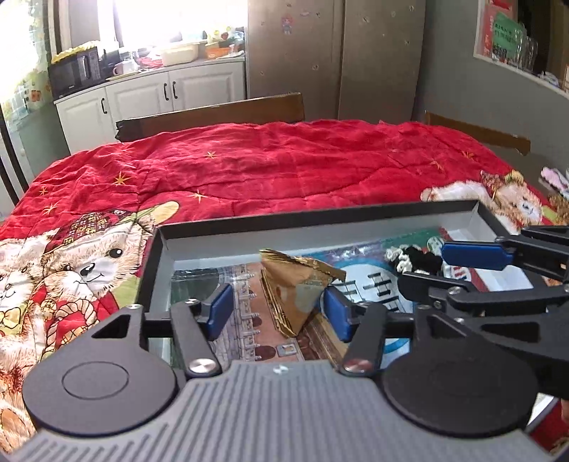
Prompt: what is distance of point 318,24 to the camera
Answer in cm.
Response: Roughly 94 cm.

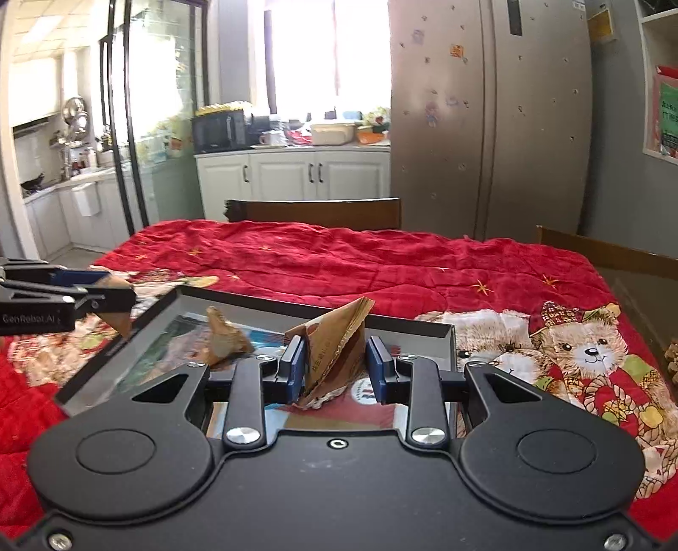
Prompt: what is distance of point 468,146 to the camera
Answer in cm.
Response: Roughly 116 cm.

